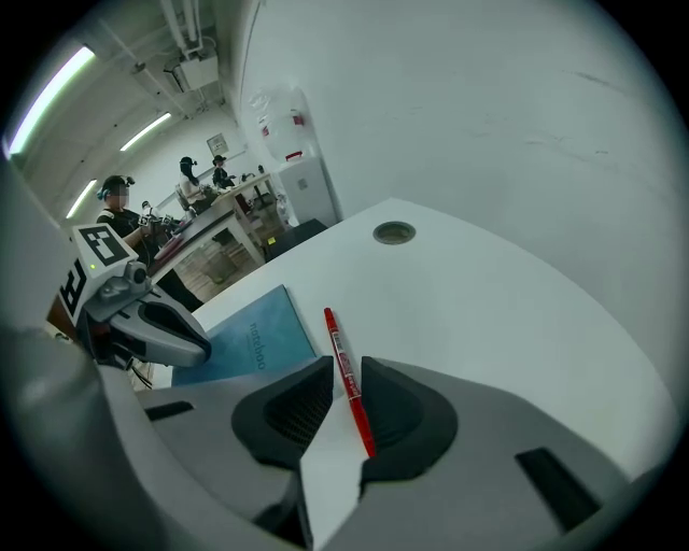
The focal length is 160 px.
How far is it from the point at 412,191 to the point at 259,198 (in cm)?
427.8

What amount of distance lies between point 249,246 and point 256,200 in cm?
374.7

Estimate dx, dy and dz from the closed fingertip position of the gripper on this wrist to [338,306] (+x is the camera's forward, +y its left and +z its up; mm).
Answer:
(76, 2, 19)

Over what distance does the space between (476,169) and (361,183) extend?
0.544m

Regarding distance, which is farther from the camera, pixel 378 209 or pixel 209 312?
pixel 378 209

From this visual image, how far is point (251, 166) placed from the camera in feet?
12.002

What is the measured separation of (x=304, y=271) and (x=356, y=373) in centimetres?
16.1

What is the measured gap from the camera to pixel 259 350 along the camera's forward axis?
0.149 meters

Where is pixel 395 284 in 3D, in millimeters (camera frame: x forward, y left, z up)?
(185, -58, -10)

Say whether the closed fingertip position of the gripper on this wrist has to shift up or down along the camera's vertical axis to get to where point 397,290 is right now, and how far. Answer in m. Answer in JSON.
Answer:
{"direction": "up", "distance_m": 0.037}

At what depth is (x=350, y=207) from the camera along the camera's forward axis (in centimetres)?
96.4

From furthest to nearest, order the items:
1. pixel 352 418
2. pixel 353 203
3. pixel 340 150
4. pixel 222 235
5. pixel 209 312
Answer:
pixel 222 235, pixel 353 203, pixel 340 150, pixel 209 312, pixel 352 418

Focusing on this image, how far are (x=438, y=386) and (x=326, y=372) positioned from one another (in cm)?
6.5

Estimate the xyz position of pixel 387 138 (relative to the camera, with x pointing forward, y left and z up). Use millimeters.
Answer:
(462, -143, 485)

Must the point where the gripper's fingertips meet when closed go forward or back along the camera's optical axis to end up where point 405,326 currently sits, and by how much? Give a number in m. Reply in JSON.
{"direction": "forward", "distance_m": 0.041}

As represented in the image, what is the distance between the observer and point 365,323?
0.161 metres

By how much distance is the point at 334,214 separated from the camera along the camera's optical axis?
1179mm

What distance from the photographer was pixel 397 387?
0.067 m

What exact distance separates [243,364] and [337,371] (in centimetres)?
9.9

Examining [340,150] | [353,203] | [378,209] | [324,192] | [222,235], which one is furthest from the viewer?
[222,235]

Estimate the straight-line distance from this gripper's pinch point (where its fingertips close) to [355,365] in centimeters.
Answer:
4.1

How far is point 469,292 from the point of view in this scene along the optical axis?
6.01 inches

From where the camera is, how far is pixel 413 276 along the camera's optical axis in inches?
7.37

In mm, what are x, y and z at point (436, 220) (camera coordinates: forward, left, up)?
(256, -158, 98)

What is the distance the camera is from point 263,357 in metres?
0.143

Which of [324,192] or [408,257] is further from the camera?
[324,192]

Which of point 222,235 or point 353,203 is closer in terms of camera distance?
point 353,203
